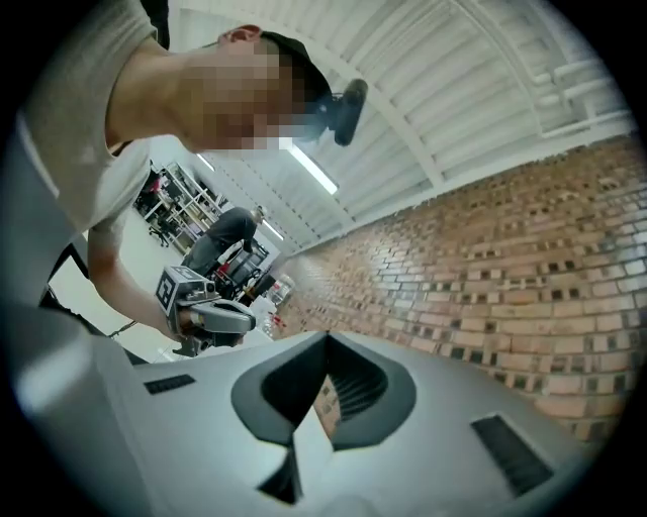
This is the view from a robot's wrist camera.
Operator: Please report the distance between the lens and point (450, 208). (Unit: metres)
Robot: 0.965 metres.
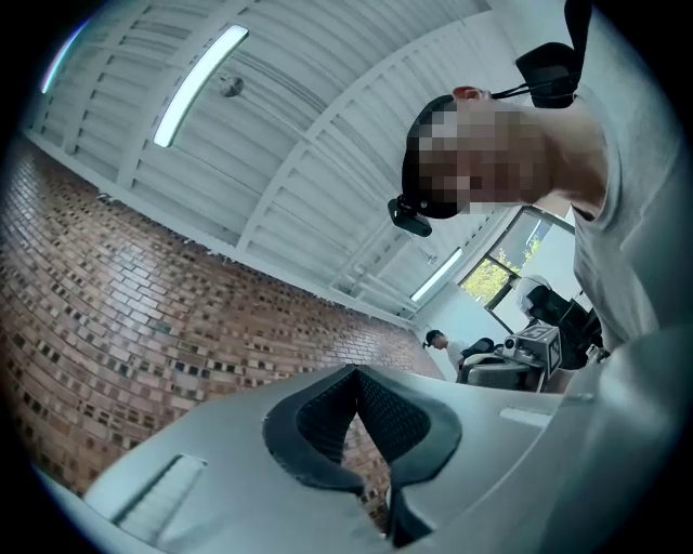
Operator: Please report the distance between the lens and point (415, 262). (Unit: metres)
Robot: 2.766 metres.
